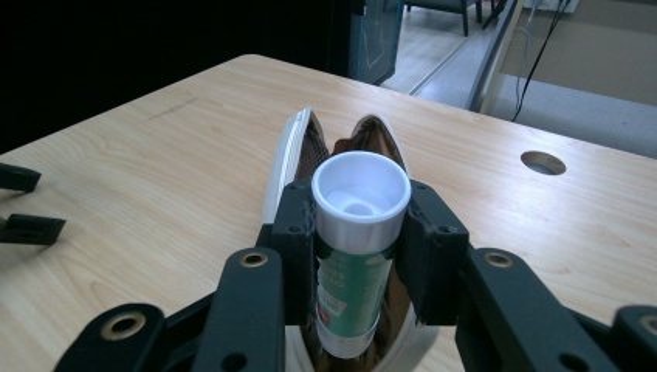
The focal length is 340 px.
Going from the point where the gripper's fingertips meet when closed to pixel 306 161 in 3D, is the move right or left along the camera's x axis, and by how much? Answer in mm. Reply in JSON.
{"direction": "left", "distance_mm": 27}

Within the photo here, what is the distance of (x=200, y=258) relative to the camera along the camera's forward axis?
28.9 cm

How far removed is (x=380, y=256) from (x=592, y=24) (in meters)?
1.581

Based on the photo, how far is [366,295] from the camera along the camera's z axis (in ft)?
0.332

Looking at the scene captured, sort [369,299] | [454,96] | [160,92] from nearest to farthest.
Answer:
[369,299] → [160,92] → [454,96]

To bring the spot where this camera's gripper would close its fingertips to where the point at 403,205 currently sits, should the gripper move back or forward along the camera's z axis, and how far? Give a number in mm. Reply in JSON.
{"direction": "back", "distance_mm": 29}

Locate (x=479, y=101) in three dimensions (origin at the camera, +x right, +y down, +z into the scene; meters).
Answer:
(0.747, -0.414, 1.652)

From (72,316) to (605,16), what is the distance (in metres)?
1.651

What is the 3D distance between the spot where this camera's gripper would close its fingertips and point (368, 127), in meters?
0.179

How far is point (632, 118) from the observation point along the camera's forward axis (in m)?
1.753

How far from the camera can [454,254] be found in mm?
74

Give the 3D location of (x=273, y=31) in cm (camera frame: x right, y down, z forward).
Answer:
(-22.9, -64.9, 141.5)

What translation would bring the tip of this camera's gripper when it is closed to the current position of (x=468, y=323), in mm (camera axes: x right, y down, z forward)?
(21, 23, -41)

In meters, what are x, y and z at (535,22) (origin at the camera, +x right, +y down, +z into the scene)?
(0.800, -0.629, 1.288)

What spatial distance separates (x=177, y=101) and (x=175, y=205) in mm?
238

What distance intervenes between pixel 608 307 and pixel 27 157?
23.79 inches

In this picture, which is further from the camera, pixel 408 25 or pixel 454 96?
pixel 408 25

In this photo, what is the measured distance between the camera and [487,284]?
0.062m

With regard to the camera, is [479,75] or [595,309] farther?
[479,75]

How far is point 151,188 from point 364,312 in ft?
1.044

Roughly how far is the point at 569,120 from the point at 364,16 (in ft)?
3.888

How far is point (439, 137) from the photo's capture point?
44.5 cm

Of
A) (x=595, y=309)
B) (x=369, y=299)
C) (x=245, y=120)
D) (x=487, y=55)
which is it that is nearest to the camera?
(x=369, y=299)

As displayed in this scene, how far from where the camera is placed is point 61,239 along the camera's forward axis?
0.991 feet

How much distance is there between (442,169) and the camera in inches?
15.36

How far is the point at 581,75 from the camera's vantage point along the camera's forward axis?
4.297 feet

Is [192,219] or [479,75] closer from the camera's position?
[192,219]
